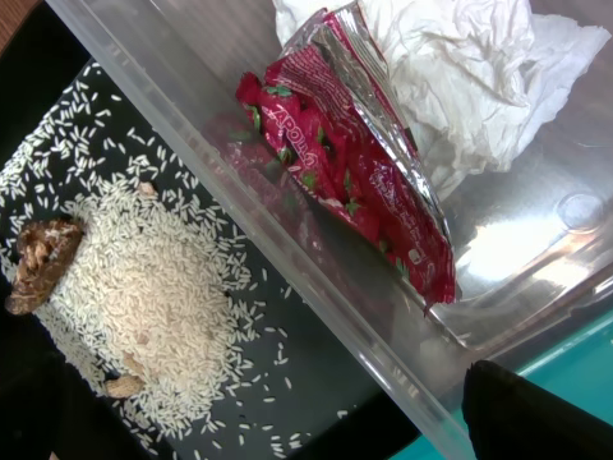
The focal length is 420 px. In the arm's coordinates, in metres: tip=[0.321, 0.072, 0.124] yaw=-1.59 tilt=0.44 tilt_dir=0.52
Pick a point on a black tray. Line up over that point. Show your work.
Black tray: at (44, 58)
Going straight down, the gripper lands at: (323, 277)
Error right in the picture ~ -0.151 m
Error up in the picture ~ 0.115 m
Picture right, in the arm's axes = (cos(yaw), sin(yaw)) = (cos(-1.59), sin(-1.59)) = (-0.019, -1.000)
Picture up, in the arm's axes = (-sin(yaw), cos(yaw)) = (1.000, -0.019)
Move = error right * picture right + error up * picture up = -0.151 * (-0.019, -1.000) + 0.115 * (1.000, -0.019) = (0.118, 0.149) m
New position = tip + move = (0.321, 0.072) + (0.118, 0.149) = (0.439, 0.221) m
Length of the move = sqrt(0.118**2 + 0.149**2) = 0.190 m
Lined up before the move (within 0.02 m)? 0.190 >= 0.02, so no
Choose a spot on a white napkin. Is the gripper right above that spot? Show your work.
White napkin: at (487, 59)
Going straight down, the gripper lands at: (323, 277)
Error right in the picture ~ 0.065 m
Error up in the picture ~ 0.096 m
Picture right, in the arm's axes = (cos(yaw), sin(yaw)) = (cos(-1.59), sin(-1.59)) = (-0.019, -1.000)
Picture up, in the arm's axes = (-sin(yaw), cos(yaw)) = (1.000, -0.019)
Move = error right * picture right + error up * picture up = 0.065 * (-0.019, -1.000) + 0.096 * (1.000, -0.019) = (0.095, -0.067) m
New position = tip + move = (0.321, 0.072) + (0.095, -0.067) = (0.416, 0.005) m
Length of the move = sqrt(0.095**2 + (-0.067)**2) = 0.116 m
Lined up (within 0.02 m)? 0.116 >= 0.02, so no
